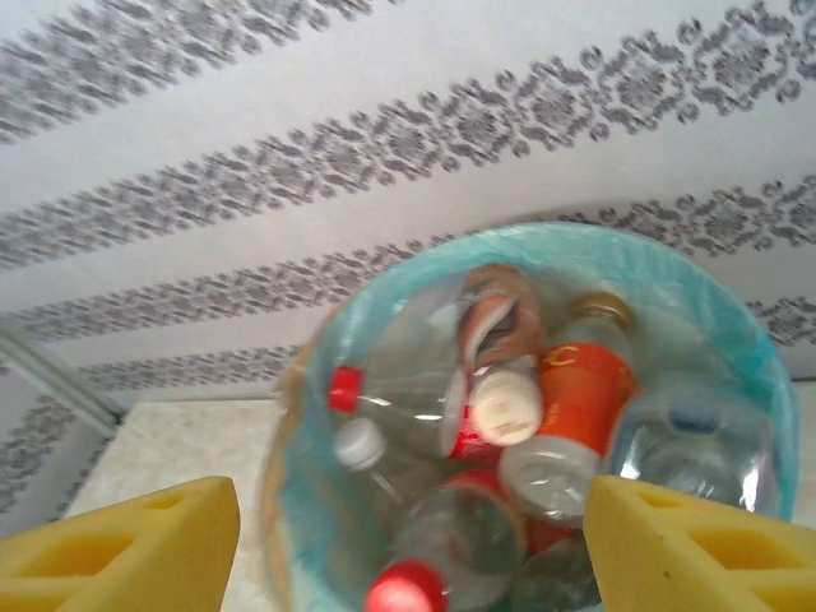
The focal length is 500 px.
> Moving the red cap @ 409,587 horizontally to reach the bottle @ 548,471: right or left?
right
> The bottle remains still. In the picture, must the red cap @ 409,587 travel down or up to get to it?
up
